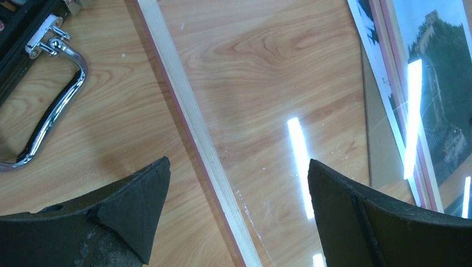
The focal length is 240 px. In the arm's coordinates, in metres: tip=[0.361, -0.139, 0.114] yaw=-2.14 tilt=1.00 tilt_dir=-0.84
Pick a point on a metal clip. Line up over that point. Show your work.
Metal clip: pixel (46, 41)
Where the gripper would land: (198, 157)
Offset right in the picture ≈ -0.120 m
Offset up in the picture ≈ 0.084 m
Picture right, in the arm's axes = (cos(yaw), sin(yaw)) = (cos(-2.14), sin(-2.14)) = (-0.539, -0.842)
Picture up, in the arm's axes = (-sin(yaw), cos(yaw)) = (0.842, -0.539)
Move = offset right × picture right + offset up × picture up = -0.120 × (-0.539, -0.842) + 0.084 × (0.842, -0.539) = (0.135, 0.056) m
Target = tip + move = (0.361, -0.139) + (0.135, 0.056) = (0.496, -0.083) m
Distance to move = √(0.135² + 0.056²) = 0.146 m
Lined up before the move (within 0.02 m)? 0.146 ≥ 0.02, so no
